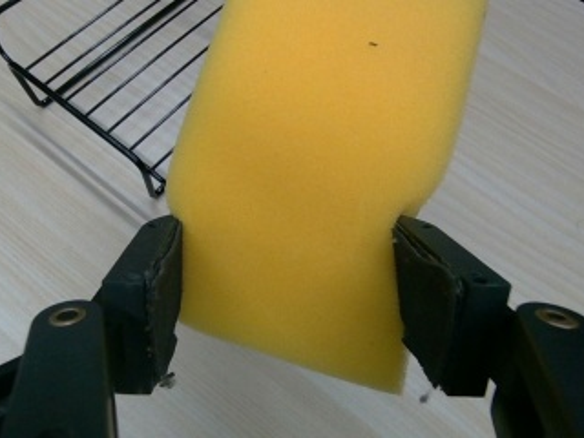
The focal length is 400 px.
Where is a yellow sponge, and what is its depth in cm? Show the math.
Pixel: (312, 150)
Edges: (181, 138), (430, 194)
Apparent size = sqrt((430 - 181)^2 + (194 - 138)^2) = 255 px
Physical size ≈ 6.6 cm
Depth = focal length * physical size / apparent size = 400 * 6.6 / 255 = 10.4 cm
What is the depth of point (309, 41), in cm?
9.8
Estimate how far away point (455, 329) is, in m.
0.070
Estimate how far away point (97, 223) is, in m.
0.239
